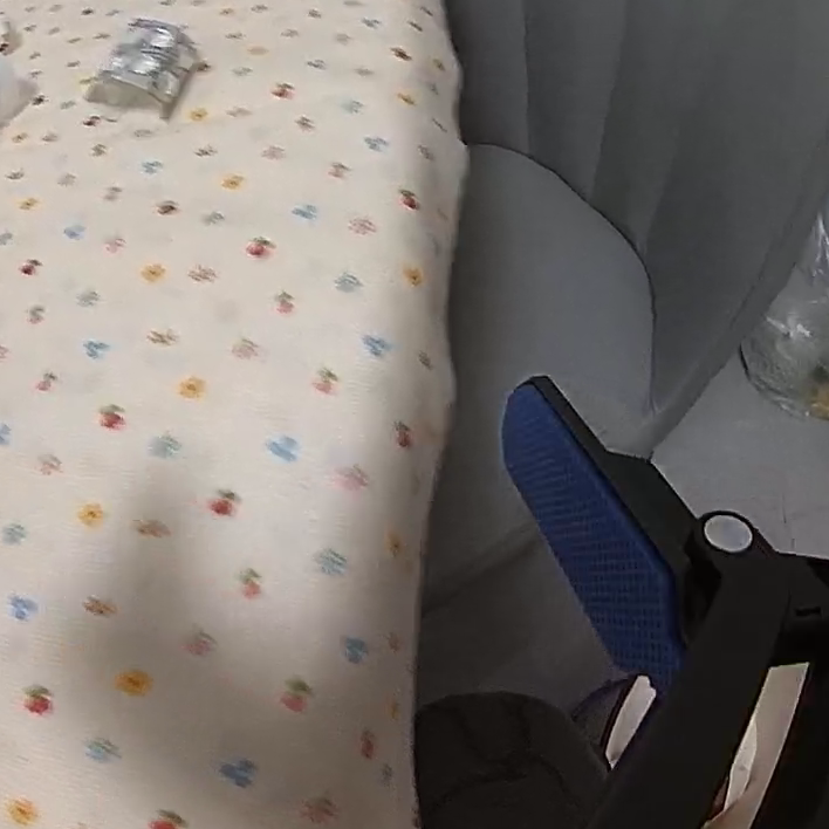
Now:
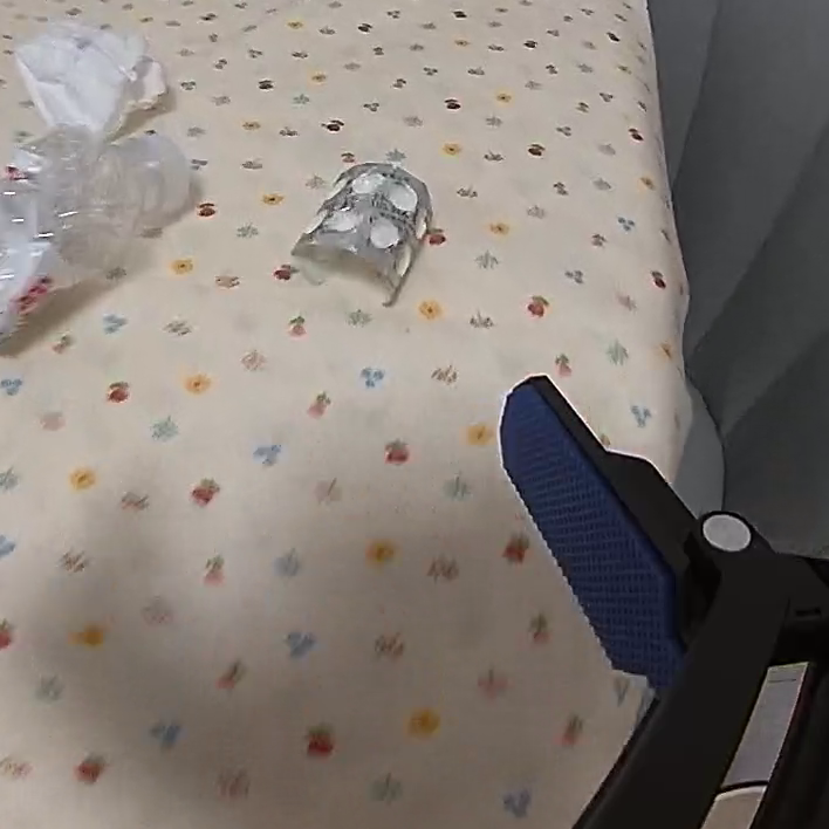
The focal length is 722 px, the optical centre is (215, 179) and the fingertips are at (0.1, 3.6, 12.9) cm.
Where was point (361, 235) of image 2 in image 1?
[128, 69]
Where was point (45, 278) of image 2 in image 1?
out of view
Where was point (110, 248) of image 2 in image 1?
out of view
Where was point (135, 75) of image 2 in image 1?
out of view
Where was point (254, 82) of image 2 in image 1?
[79, 12]
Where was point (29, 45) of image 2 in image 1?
out of view
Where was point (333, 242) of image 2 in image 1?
[111, 79]
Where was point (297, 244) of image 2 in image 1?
[93, 91]
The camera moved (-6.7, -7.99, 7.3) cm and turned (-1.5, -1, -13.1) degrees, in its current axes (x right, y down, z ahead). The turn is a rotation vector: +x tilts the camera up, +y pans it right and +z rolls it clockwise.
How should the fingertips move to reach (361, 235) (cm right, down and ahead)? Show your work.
Same point in image 1: (128, 69)
Lens distortion: small
With the camera's turn undone = (128, 69) rotated by (1.5, 1, 13.1) degrees = (170, 34)
Disparity in y = 34 - 235 = -201 px
Pixels from centre = 34 - 179 = -145 px
Depth = (focal length × move down - pixels from centre × move ahead) / disparity = (722 × (-7.99) - (-145) × 7.3) / (-201) = (-5768.78 - (-1058.5)) / (-201) = -4710.28 / (-201) = 23.4 cm
Right of the camera = (x - centre x) × depth / focal length = (361 - 215) × 23.4 / 722 = 4.7 cm
Down from the camera = (y - centre y) × depth / focal length = (235 - 179) × 23.4 / 722 = 1.8 cm
Offset = (right, down, depth) - fingertips = (4.7, 1.8, 23.4) - (0.1, 3.6, 12.9) = (4.6, -1.8, 10.5) cm
Between the fingers? no
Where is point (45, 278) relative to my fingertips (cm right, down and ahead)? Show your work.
Same point in image 1: out of view, so can't triangulate
Depth ≈ 22.8 cm
Right of the camera ≈ -5.5 cm
Down from the camera ≈ 3.2 cm
Offset = (right, down, depth) - fingertips = (-5.5, 3.2, 22.8) - (0.1, 3.6, 12.9) = (-5.6, -0.4, 9.9) cm
Between the fingers? no
